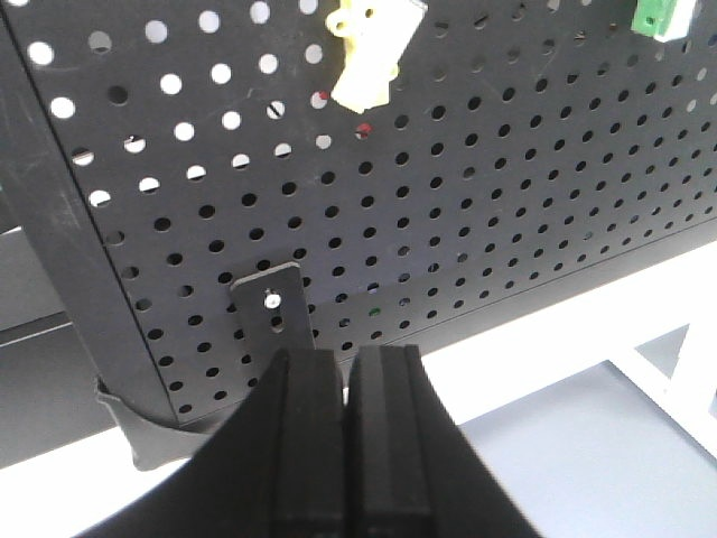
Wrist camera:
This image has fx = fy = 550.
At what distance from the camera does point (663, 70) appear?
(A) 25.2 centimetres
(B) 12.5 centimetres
A
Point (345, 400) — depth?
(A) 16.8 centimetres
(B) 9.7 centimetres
B
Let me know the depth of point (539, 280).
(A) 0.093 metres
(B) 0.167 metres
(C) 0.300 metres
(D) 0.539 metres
C
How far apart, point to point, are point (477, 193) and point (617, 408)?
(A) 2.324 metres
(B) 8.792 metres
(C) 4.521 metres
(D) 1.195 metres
D
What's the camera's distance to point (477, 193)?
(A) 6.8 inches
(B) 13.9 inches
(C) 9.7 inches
C
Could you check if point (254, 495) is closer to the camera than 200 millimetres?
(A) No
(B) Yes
B
